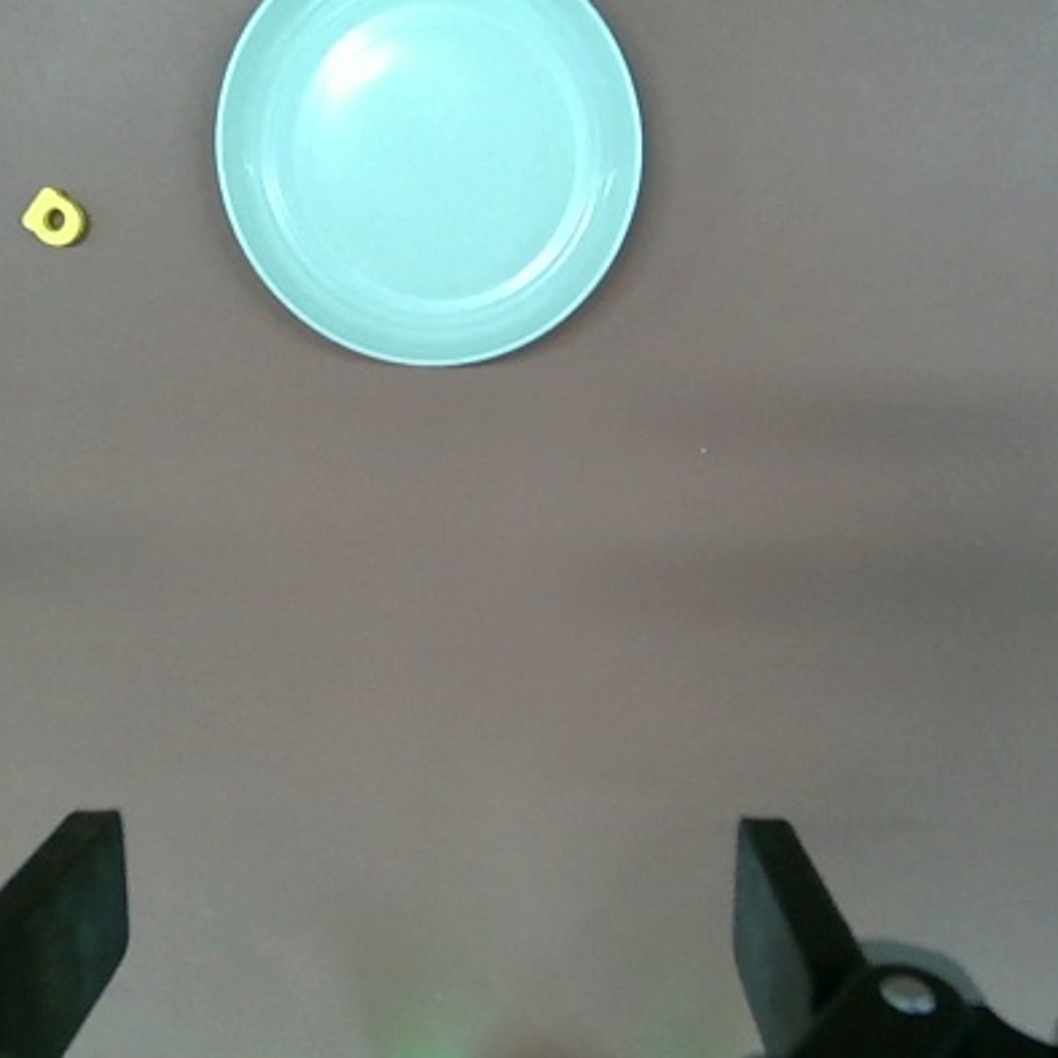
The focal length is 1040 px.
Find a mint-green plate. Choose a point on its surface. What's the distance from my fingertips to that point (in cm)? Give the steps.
Where the fingertips would meet: at (440, 841), depth ≈ 16.4 cm
Mint-green plate: at (428, 116), depth ≈ 49.8 cm
Ahead = object depth − fingertip depth = 49.8 − 16.4 = 33.4 cm
Right of the fingertips ≈ -2.8 cm
Down from the fingertips ≈ -22.6 cm
Straight-line distance = √(ahead² + right² + down²) = √(33.4² + (-2.8)² + (-22.6)²) = 40.4 cm
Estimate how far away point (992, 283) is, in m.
0.528
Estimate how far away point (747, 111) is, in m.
0.504
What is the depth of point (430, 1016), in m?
0.662
